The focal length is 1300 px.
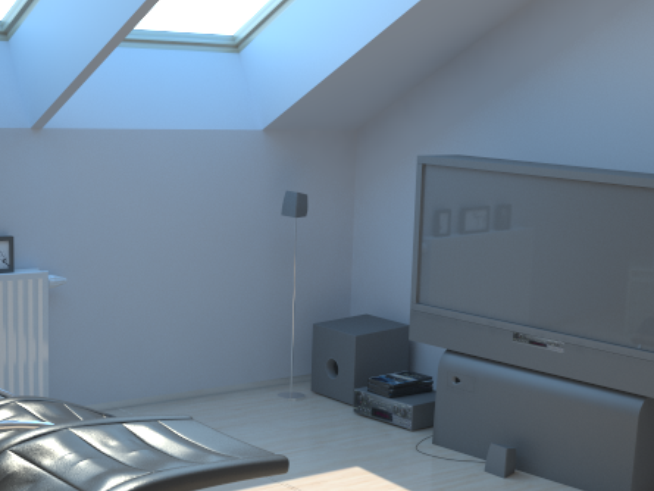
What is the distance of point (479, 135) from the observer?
702 centimetres

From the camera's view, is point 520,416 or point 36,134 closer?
point 520,416

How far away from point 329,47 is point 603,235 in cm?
193

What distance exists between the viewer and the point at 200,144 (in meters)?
7.22

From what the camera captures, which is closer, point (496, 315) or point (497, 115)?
point (496, 315)

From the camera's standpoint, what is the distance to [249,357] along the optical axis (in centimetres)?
758

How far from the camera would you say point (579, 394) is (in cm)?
590

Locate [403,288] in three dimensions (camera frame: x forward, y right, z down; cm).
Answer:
(759, 45, 25)

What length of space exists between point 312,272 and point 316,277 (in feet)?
0.15

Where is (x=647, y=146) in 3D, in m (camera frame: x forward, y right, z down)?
(6.12, 1.51, -0.47)

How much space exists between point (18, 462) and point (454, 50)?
3911mm

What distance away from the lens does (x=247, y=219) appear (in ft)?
24.5

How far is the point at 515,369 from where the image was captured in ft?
20.4

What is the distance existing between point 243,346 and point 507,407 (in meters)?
1.92

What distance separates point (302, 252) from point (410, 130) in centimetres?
97

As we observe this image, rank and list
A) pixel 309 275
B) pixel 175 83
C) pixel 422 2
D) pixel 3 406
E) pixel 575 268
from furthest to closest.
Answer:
pixel 309 275 > pixel 175 83 > pixel 422 2 > pixel 575 268 > pixel 3 406

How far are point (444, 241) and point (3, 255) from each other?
7.18ft

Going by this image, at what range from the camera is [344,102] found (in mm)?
7362

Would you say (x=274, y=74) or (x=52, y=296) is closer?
(x=52, y=296)

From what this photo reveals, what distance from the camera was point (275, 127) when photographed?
7.46 m

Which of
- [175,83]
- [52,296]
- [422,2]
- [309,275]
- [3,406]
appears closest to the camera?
[3,406]

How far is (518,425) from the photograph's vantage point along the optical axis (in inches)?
242

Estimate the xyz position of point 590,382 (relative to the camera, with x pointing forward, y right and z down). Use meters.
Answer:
(5.87, 1.20, 0.63)
